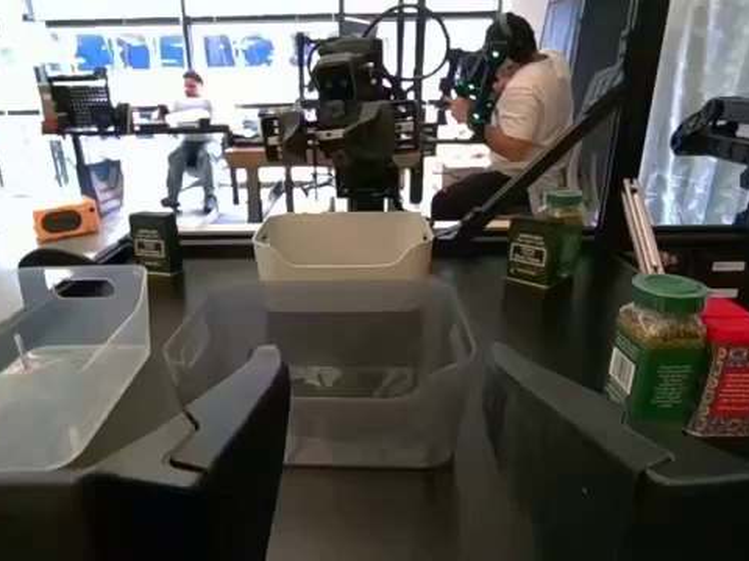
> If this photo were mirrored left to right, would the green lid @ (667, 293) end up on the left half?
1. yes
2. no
1
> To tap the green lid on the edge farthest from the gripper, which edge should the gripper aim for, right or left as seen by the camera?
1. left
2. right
2
